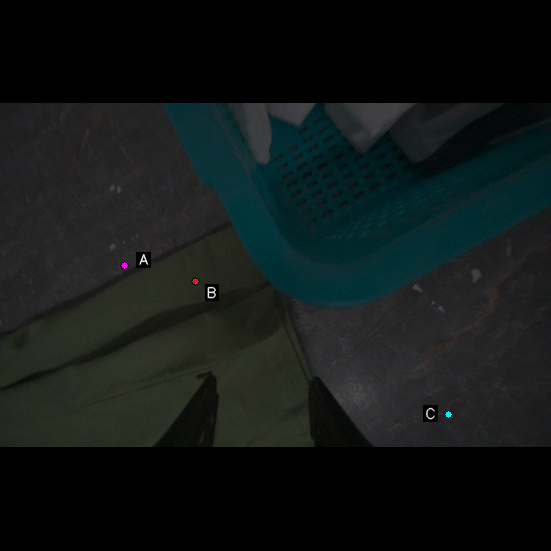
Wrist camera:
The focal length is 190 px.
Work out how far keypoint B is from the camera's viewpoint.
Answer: 17.5 cm
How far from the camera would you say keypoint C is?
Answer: 15.7 cm
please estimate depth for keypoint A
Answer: 18.1 cm
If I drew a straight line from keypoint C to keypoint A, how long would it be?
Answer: 30.5 cm
